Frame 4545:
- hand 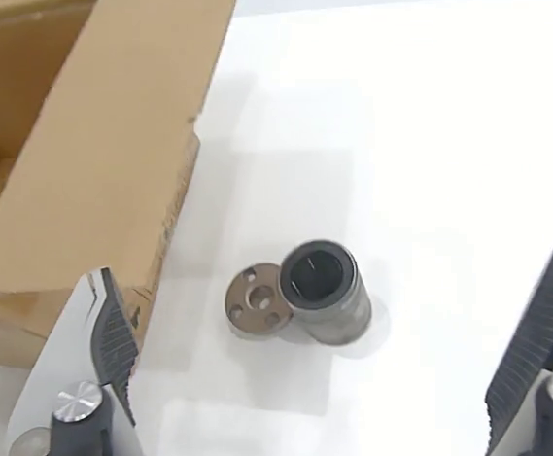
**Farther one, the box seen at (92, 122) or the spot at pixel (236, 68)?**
The spot at pixel (236, 68).

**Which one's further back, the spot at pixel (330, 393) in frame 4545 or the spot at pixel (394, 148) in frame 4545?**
The spot at pixel (394, 148) in frame 4545.

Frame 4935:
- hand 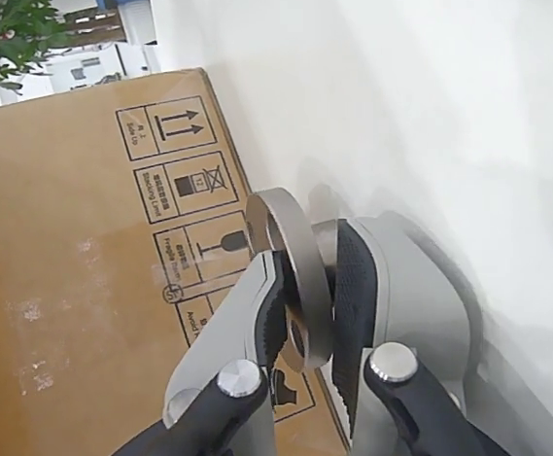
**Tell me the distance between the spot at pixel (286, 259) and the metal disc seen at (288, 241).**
0.5 centimeters.

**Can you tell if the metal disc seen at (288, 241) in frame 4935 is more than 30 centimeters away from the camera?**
No.

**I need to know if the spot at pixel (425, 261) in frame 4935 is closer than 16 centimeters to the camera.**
Yes.

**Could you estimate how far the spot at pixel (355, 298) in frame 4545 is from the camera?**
28.3 centimeters.

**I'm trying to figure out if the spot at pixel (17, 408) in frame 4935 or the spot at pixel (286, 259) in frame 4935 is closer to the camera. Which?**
The spot at pixel (286, 259) in frame 4935.

